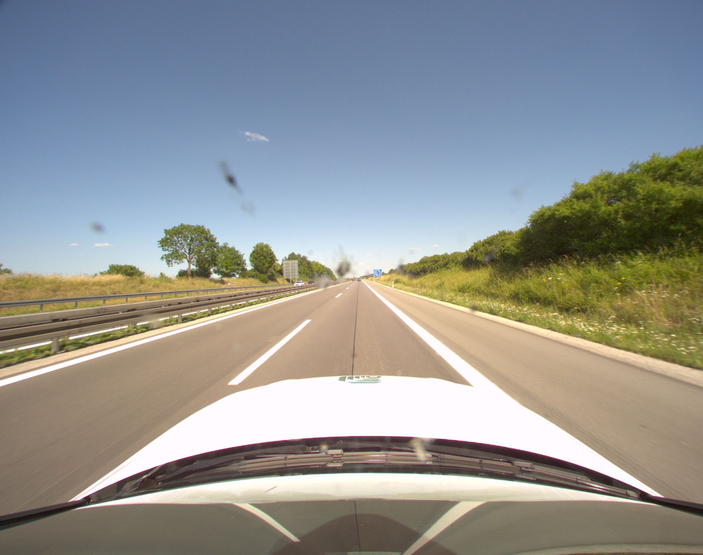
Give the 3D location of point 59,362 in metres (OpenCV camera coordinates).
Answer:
(-5.67, 1.63, 5.02)

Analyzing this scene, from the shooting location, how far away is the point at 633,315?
7.25m

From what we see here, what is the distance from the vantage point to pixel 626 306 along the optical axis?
8041 mm

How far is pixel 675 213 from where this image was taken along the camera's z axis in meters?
8.98

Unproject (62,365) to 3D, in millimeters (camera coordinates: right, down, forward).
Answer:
(-5427, 1632, 4854)

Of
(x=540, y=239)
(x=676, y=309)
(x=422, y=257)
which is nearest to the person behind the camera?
(x=676, y=309)

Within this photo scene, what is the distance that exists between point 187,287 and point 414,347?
3895 cm

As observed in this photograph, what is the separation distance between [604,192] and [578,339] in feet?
31.5

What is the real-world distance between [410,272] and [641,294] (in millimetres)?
41159

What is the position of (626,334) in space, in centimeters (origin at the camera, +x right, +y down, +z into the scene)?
(698, 149, 681)

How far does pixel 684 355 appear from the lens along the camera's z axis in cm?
510

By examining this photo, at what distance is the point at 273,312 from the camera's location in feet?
40.2

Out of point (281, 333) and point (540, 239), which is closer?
point (281, 333)

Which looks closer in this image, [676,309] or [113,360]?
[113,360]

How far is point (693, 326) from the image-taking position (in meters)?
6.22

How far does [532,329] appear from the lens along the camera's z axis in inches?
296

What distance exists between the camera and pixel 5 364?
16.4 ft

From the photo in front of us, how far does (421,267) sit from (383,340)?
1365 inches

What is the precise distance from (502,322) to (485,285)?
9.34 m

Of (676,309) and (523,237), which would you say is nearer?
(676,309)

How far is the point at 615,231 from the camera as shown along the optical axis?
11.1m

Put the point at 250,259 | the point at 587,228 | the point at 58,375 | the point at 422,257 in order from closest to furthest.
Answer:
the point at 58,375
the point at 587,228
the point at 422,257
the point at 250,259

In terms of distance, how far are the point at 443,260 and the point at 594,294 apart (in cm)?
2708
